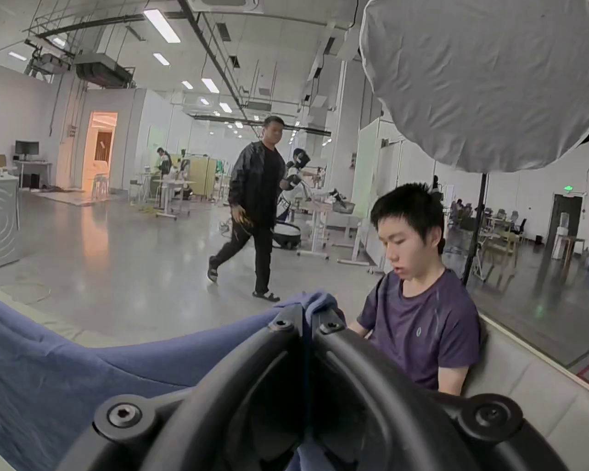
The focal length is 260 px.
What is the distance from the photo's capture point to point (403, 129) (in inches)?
33.53

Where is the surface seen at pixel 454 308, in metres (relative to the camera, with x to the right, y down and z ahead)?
(0.413, 0.205, 0.588)

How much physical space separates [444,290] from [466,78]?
0.64 meters

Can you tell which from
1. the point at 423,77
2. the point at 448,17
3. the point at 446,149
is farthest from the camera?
the point at 446,149

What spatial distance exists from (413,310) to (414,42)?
2.649 ft

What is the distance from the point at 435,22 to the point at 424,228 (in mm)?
602

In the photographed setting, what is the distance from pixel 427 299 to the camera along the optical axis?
2.170ft

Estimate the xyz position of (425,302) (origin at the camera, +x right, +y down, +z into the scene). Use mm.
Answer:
(360, 198, 660)

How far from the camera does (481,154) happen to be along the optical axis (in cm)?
71.5

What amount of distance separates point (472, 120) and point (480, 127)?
0.04 m

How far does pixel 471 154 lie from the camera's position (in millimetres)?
740

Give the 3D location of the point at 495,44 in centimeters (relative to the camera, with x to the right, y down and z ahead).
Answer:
(55.8, -50.6, 43.4)

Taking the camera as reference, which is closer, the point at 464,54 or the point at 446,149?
the point at 464,54

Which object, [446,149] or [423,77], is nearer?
[423,77]

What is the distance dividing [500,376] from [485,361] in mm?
72

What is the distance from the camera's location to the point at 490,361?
0.52 meters

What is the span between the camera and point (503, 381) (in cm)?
46.2

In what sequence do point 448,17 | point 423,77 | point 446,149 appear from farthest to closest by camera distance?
point 446,149, point 423,77, point 448,17

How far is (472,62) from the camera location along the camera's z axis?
20.51 inches

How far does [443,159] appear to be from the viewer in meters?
0.83

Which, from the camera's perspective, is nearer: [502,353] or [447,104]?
[502,353]

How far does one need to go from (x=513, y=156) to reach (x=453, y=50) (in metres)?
0.41

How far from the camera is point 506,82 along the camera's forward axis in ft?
1.62
